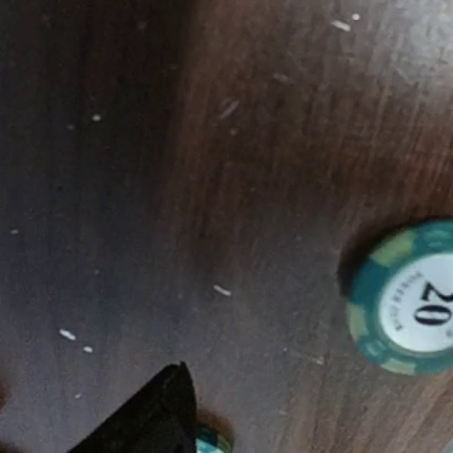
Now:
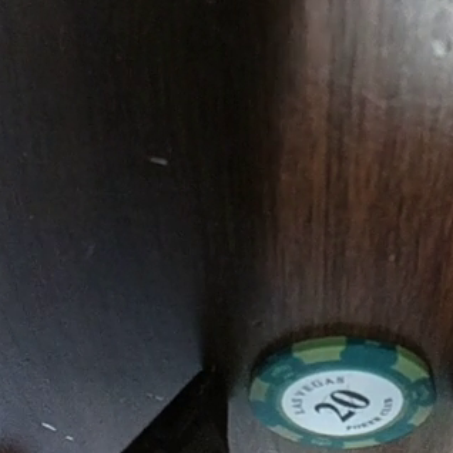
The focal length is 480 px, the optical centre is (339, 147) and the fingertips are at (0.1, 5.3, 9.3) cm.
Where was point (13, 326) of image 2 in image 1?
[83, 201]
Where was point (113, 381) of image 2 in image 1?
[182, 270]
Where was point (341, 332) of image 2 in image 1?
[439, 219]
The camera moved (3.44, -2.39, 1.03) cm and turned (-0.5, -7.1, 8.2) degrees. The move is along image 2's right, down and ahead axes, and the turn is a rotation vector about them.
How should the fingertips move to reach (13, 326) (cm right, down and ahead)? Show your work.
Same point in image 1: (83, 201)
Lens distortion: too large to triangulate
Estimated depth ≈ 8.8 cm
Right of the camera ≈ -7.5 cm
Down from the camera ≈ 4.1 cm
Offset = (right, down, depth) − fingertips = (-7.5, 4.1, 8.8) − (0.1, 5.3, 9.3) = (-7.6, -1.2, -0.5) cm
If I closed now, would that point be between the fingertips? no
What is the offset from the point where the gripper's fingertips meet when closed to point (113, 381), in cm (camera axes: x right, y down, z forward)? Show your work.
Same point in image 1: (182, 270)
Lens distortion: too large to triangulate
Estimated depth ≈ 9.5 cm
Right of the camera ≈ -5.3 cm
Down from the camera ≈ 5.5 cm
Offset = (right, down, depth) − fingertips = (-5.3, 5.5, 9.5) − (0.1, 5.3, 9.3) = (-5.4, 0.2, 0.2) cm
If I closed now, would that point be between the fingertips? no
